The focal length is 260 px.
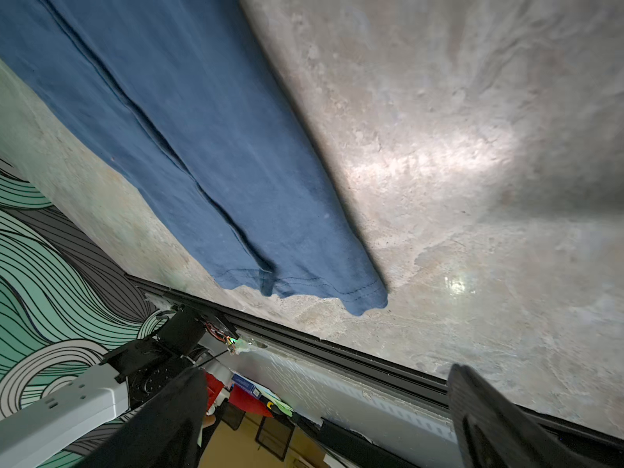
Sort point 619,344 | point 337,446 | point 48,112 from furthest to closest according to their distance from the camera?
point 337,446
point 48,112
point 619,344

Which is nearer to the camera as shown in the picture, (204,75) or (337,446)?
(204,75)

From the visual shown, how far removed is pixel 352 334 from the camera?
0.24 m

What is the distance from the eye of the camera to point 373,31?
0.09 meters

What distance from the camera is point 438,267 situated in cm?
13.7

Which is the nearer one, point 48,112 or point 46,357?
point 48,112

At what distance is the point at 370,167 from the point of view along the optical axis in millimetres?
118

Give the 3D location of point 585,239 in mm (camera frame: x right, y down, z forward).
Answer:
(101, 2, 93)

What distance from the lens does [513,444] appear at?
0.212 ft

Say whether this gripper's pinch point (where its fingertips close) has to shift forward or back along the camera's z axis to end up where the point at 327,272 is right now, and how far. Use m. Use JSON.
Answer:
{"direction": "forward", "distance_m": 0.077}

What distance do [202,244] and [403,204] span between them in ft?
0.65

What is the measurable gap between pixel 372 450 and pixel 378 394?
0.29m

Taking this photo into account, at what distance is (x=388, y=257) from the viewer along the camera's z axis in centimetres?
14.9

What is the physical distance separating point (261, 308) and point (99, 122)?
21.7 cm

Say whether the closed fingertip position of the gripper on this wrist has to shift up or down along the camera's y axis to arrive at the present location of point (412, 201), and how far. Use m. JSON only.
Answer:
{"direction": "up", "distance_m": 0.064}

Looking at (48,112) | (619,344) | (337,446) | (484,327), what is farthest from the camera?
(337,446)

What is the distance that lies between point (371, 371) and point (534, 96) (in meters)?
0.26

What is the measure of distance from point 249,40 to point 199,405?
131mm

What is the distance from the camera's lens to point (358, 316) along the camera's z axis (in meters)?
0.20

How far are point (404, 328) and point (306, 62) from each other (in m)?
0.17

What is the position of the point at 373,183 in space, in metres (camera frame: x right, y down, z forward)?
(0.029, -0.022, 0.122)

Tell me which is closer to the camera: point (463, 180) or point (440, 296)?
point (463, 180)

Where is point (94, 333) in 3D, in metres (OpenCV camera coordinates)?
(-0.500, 0.214, 0.626)

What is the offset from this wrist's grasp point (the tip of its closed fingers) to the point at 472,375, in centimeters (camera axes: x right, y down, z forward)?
(5.0, -0.5, -0.9)

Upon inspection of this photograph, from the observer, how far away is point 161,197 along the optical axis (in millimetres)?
230

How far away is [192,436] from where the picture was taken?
0.305ft

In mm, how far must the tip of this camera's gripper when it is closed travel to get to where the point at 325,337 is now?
186
